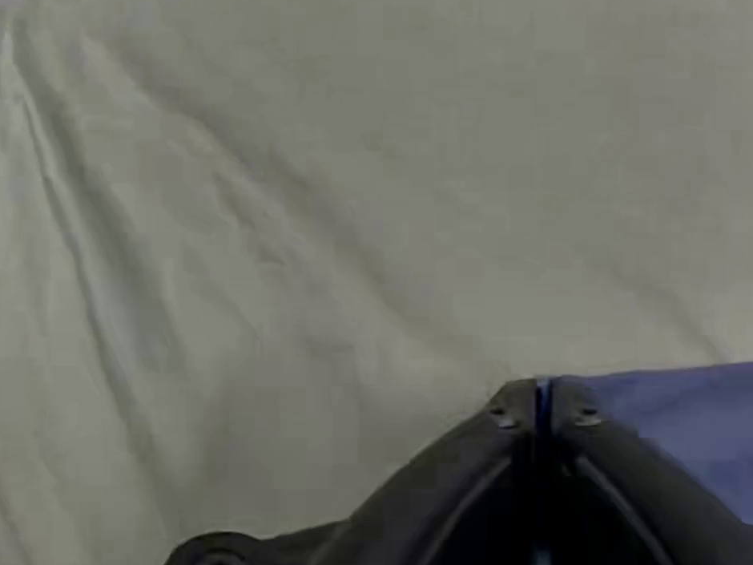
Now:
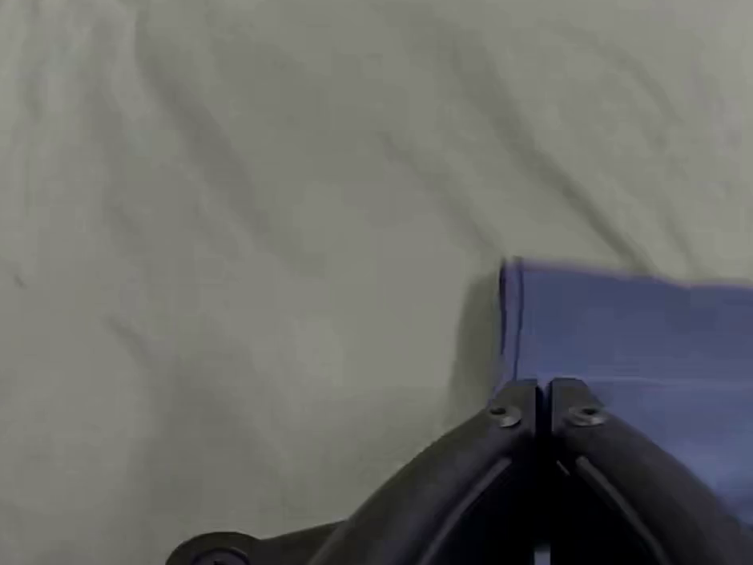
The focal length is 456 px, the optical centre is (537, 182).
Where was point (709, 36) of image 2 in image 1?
out of view
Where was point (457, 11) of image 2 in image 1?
[378, 235]
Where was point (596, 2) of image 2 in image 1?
[625, 140]
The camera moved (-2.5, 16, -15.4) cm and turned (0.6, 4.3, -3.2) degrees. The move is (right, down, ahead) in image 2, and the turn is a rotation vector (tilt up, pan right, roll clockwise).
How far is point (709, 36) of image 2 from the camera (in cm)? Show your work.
Match in image 1: out of view, so can't triangulate
Depth ≈ 45.2 cm
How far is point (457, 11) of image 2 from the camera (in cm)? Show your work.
Match in image 1: (378, 235)
Lens distortion: too large to triangulate
Depth ≈ 34.9 cm
